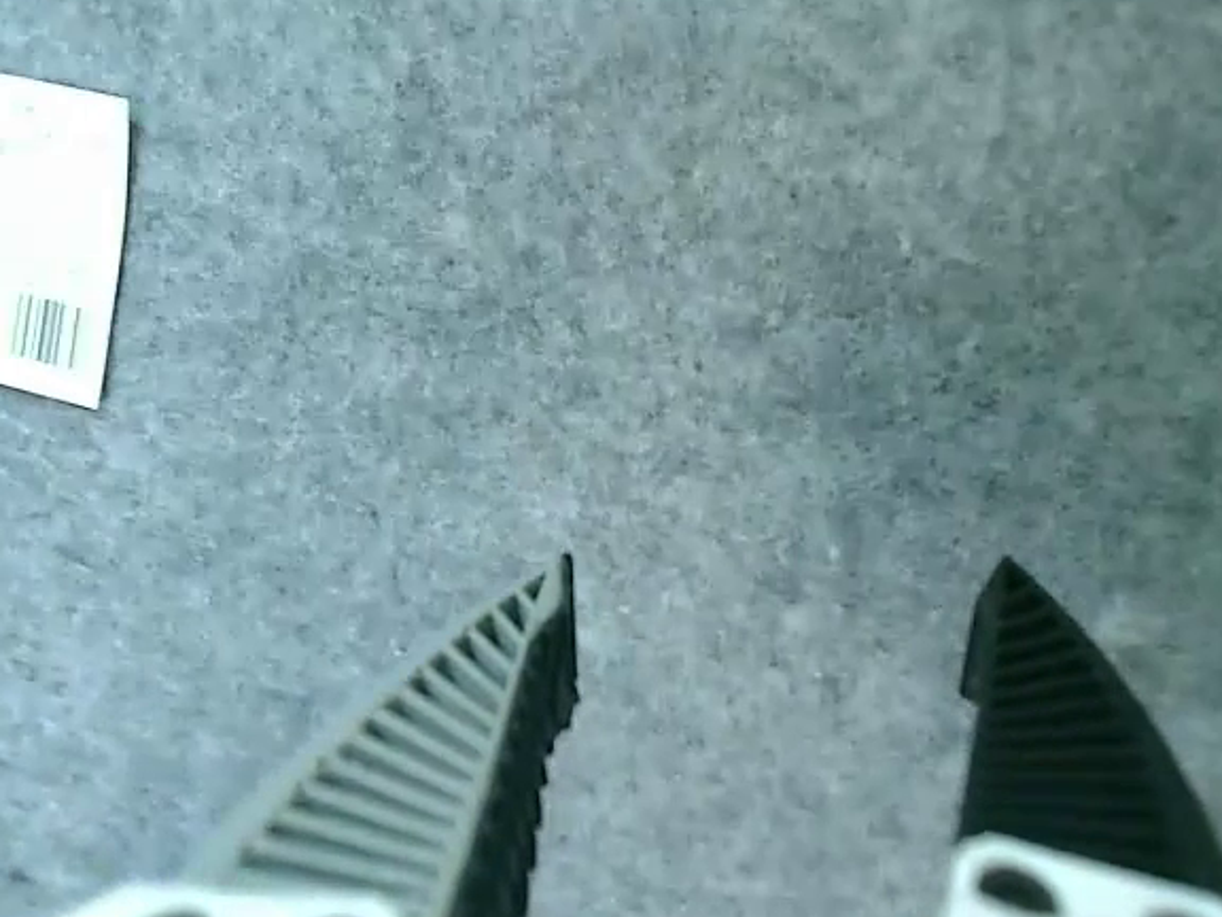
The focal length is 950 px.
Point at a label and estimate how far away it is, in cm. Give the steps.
Pixel: (54, 238)
Edges: (65, 85), (65, 402)
Apparent size = 402 - 85 = 317 px
Real size: about 6.4 cm
Depth = focal length * real size / apparent size = 950 * 6.4 / 317 = 19.2 cm
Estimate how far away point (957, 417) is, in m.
0.165
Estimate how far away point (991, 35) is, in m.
0.155
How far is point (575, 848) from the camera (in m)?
0.189
